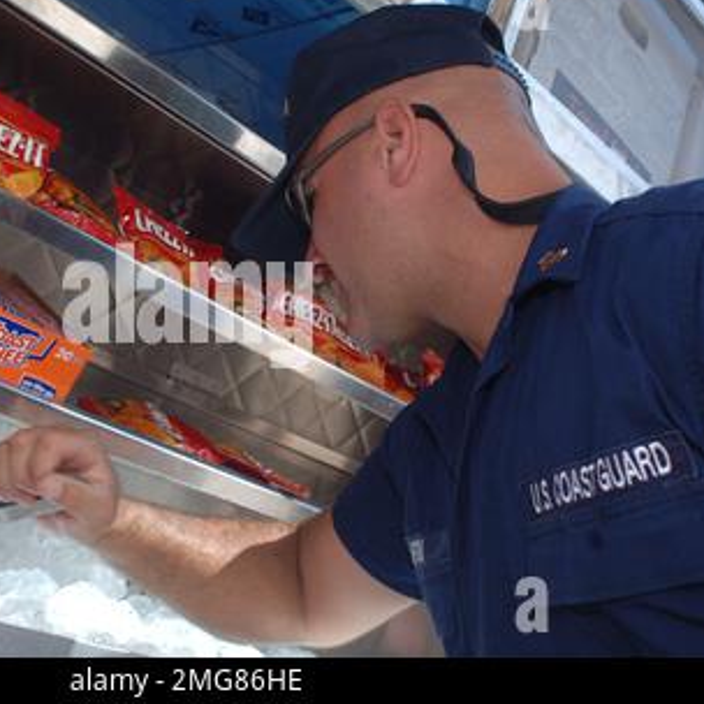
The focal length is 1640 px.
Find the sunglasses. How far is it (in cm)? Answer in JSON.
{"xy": [309, 172], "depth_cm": 120.7}
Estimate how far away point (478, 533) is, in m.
1.054
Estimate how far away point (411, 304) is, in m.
1.150
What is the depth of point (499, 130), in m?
1.117
